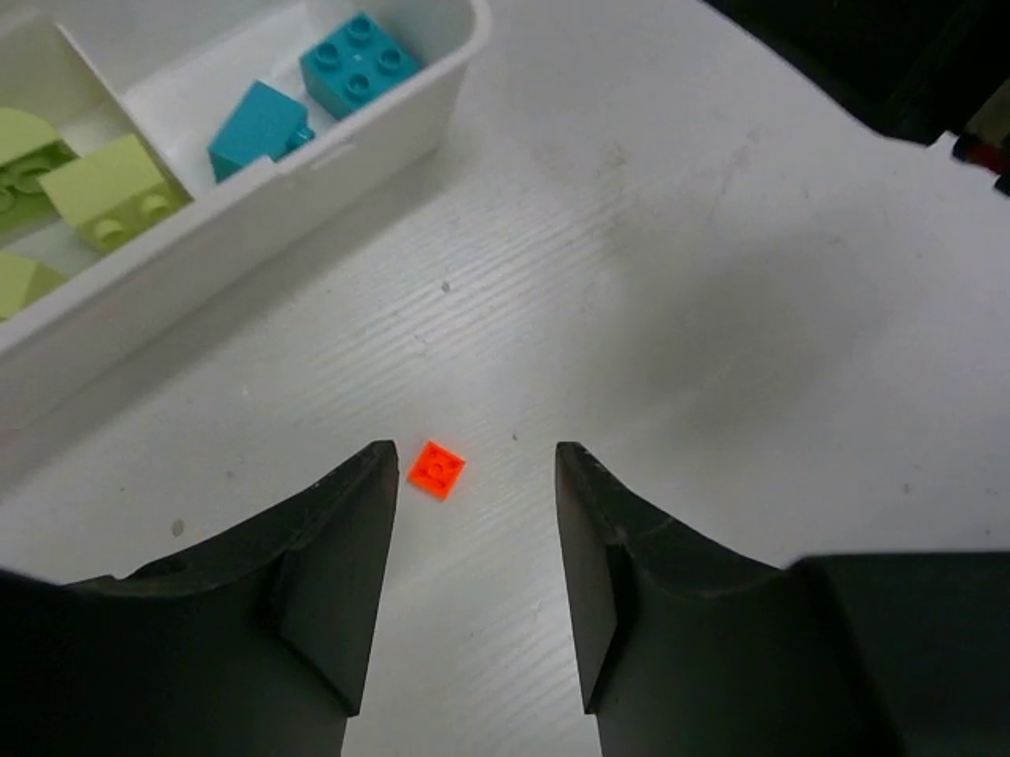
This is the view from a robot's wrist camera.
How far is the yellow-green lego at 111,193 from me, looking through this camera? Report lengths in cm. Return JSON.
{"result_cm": 19.0}

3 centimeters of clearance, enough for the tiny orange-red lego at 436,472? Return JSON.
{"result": true}

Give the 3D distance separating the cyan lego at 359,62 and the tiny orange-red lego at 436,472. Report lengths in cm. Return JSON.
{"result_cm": 15.3}

